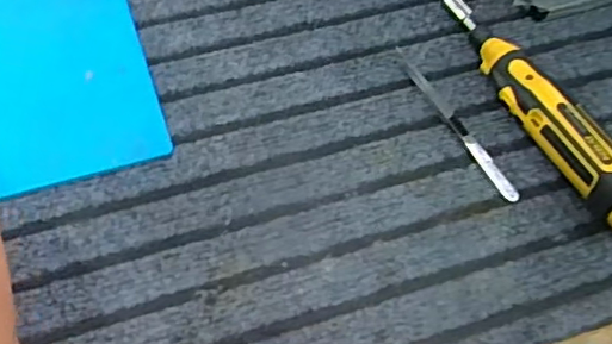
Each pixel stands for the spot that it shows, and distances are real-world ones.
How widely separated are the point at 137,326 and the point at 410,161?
0.651ft

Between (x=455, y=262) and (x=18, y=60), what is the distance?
32.2 cm

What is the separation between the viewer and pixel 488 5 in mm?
544

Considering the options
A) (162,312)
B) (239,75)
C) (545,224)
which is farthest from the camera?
(239,75)

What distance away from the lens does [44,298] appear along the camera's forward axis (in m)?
0.402

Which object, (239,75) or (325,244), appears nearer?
(325,244)

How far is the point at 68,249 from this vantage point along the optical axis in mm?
419

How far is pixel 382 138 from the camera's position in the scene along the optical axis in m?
0.473

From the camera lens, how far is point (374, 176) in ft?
1.495

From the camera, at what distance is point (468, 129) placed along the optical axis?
477 mm

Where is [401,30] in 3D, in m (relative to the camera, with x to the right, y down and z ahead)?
(0.070, -0.105, 0.524)

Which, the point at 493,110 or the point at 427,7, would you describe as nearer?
the point at 493,110

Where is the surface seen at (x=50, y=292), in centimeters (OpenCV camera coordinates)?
(-14.4, 6.8, 40.4)

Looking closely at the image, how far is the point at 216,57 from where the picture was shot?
50.2cm

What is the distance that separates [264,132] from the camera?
18.47 inches

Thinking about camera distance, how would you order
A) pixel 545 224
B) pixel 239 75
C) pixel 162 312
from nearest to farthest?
pixel 162 312
pixel 545 224
pixel 239 75

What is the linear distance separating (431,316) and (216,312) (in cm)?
12.3

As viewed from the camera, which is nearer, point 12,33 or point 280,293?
point 280,293

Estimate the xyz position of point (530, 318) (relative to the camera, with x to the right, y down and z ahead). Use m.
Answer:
(0.129, 0.085, 0.407)

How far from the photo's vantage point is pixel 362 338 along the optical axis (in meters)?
0.399

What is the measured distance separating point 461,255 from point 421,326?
2.07 inches

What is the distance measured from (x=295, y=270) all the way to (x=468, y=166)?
13.5 centimetres

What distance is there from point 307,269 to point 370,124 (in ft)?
0.379
